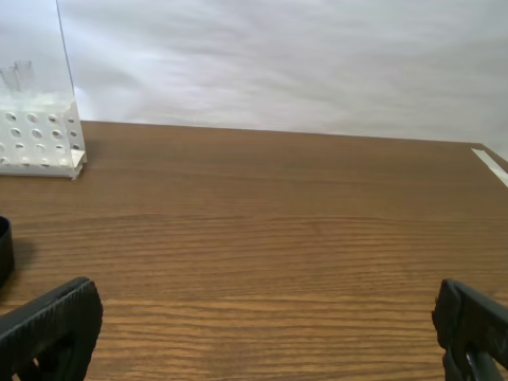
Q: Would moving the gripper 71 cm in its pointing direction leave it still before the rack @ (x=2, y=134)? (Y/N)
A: N
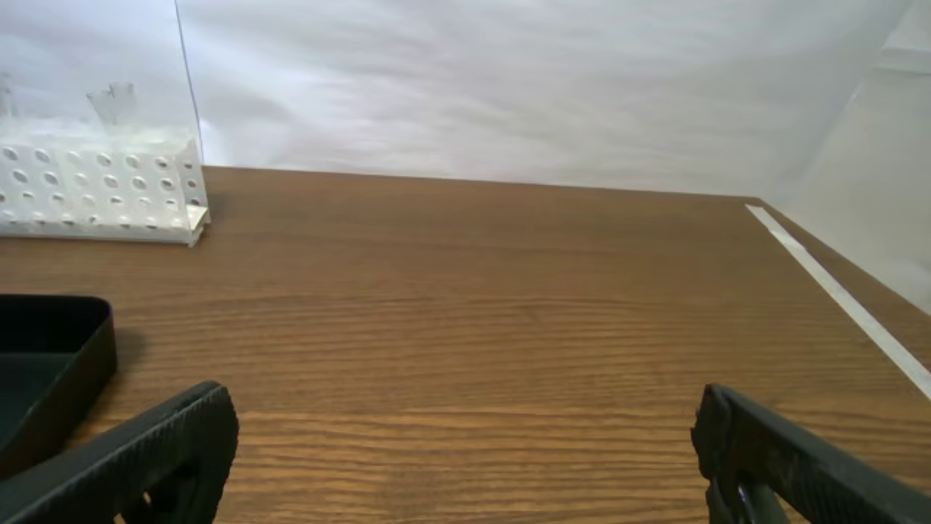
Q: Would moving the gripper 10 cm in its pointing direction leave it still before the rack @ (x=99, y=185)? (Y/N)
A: Y
